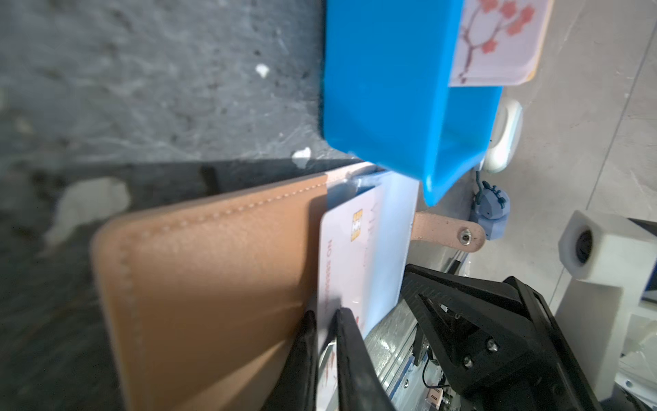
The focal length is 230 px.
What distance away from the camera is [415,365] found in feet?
1.003

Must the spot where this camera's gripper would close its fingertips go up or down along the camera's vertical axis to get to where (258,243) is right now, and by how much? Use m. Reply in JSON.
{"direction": "up", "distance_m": 0.038}

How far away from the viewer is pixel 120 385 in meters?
0.048

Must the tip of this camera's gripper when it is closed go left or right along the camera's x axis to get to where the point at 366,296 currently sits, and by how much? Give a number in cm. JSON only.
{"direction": "right", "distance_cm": 2.0}

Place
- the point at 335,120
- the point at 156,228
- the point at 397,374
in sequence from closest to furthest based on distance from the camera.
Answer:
the point at 156,228, the point at 335,120, the point at 397,374

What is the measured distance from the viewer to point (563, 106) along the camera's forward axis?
45.4cm

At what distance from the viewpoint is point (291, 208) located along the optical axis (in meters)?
0.072

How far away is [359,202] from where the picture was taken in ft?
0.303

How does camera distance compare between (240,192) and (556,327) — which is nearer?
(240,192)

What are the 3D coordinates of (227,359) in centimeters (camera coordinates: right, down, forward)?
(-2.8, 4.3, 6.5)

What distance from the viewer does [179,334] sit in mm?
53

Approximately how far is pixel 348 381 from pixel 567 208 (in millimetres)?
640

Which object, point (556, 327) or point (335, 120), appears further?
point (556, 327)

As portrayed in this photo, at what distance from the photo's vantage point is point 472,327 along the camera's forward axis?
16.2 centimetres

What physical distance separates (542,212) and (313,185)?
0.638 meters

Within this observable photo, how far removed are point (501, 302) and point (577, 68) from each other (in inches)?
21.31

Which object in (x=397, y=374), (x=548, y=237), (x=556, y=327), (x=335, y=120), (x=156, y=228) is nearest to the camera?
(x=156, y=228)

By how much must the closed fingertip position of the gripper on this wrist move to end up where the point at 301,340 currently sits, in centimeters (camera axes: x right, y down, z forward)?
(-0.9, -0.5, -1.8)

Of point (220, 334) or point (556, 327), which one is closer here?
point (220, 334)

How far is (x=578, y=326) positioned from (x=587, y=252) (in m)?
0.048

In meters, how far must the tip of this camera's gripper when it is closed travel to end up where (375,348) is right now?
0.116

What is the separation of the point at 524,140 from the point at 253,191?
2.097 ft

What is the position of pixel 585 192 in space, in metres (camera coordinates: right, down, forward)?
(0.513, -0.006, 0.455)

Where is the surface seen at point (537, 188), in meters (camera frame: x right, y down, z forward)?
(0.458, -0.015, 0.501)

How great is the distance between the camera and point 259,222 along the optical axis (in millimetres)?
63

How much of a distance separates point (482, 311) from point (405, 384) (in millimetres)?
201

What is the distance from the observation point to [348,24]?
0.205ft
